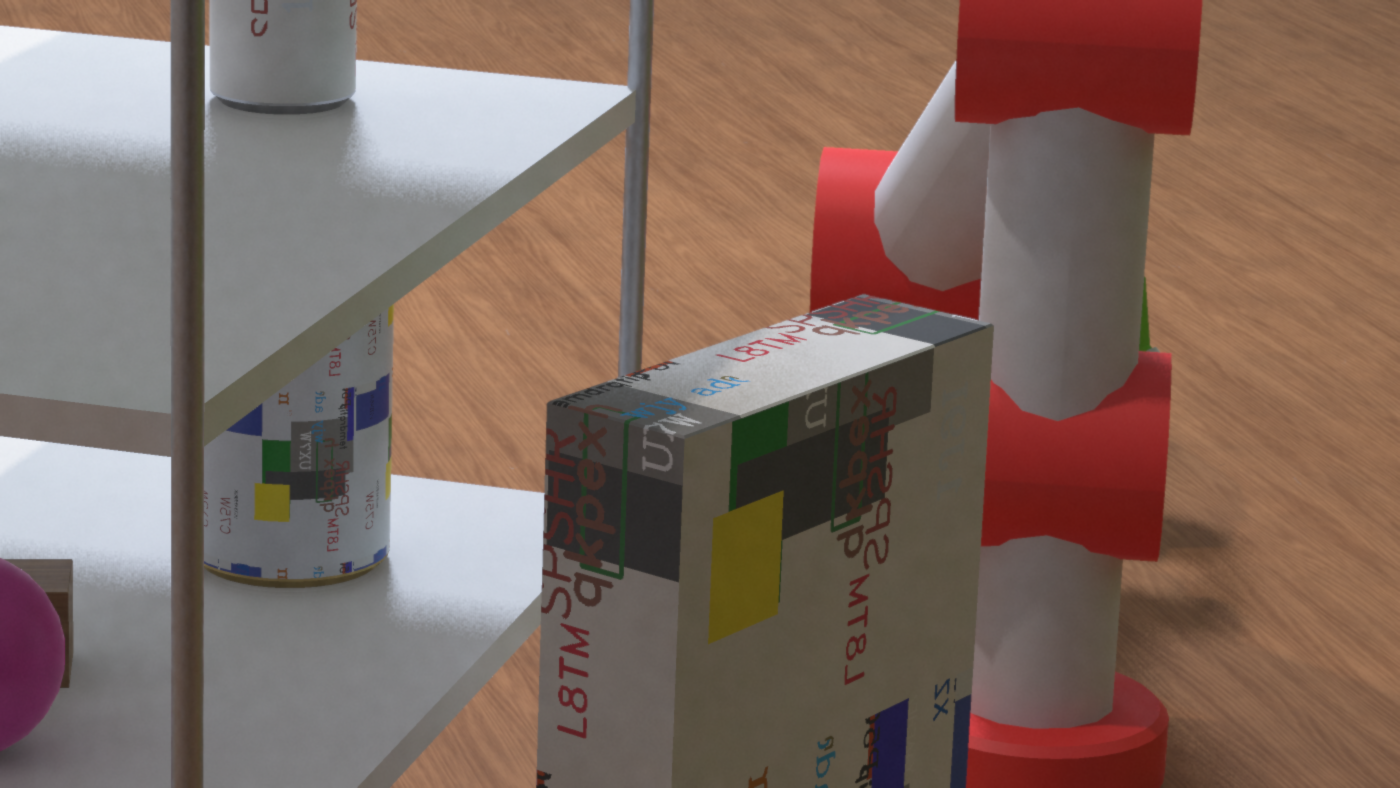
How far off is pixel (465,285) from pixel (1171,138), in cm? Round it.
69
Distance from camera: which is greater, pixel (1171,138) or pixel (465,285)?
pixel (1171,138)
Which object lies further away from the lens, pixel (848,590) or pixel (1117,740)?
pixel (1117,740)
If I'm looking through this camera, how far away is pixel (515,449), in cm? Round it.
221
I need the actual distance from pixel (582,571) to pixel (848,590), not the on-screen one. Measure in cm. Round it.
11
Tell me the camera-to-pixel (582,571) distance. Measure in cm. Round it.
129
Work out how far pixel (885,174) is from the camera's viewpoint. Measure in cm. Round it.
182
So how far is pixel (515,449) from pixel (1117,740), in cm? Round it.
56
